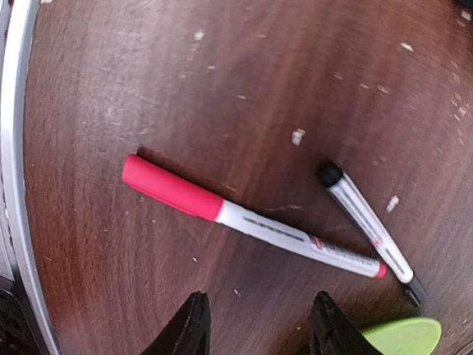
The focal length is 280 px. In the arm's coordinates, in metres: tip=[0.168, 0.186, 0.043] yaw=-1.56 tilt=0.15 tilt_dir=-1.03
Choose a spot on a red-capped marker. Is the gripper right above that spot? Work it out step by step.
Red-capped marker: pixel (243, 215)
Going straight down, the gripper lands at: (249, 246)
Error right in the picture ≈ -0.003 m
Error up in the picture ≈ 0.023 m
Picture right, in the arm's axes = (cos(yaw), sin(yaw)) = (cos(-1.56), sin(-1.56)) = (0.011, -1.000)
Picture up, in the arm's axes = (-sin(yaw), cos(yaw)) = (1.000, 0.011)
Move = error right × picture right + error up × picture up = -0.003 × (0.011, -1.000) + 0.023 × (1.000, 0.011) = (0.023, 0.003) m
Goal = tip + move = (0.168, 0.186) + (0.023, 0.003) = (0.191, 0.189) m
Distance to move = √(0.023² + 0.003²) = 0.023 m
Lined up (within 0.02 m)? 0.023 ≥ 0.02, so no
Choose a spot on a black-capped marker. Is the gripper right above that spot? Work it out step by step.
Black-capped marker: pixel (368, 230)
Going straight down, the gripper lands at: (249, 246)
Error right in the picture ≈ 0.055 m
Error up in the picture ≈ 0.008 m
Picture right, in the arm's axes = (cos(yaw), sin(yaw)) = (cos(-1.56), sin(-1.56)) = (0.011, -1.000)
Picture up, in the arm's axes = (-sin(yaw), cos(yaw)) = (1.000, 0.011)
Move = error right × picture right + error up × picture up = 0.055 × (0.011, -1.000) + 0.008 × (1.000, 0.011) = (0.009, -0.055) m
Goal = tip + move = (0.168, 0.186) + (0.009, -0.055) = (0.177, 0.131) m
Distance to move = √(0.009² + (-0.055)²) = 0.056 m
Lined up (within 0.02 m)? 0.056 ≥ 0.02, so no
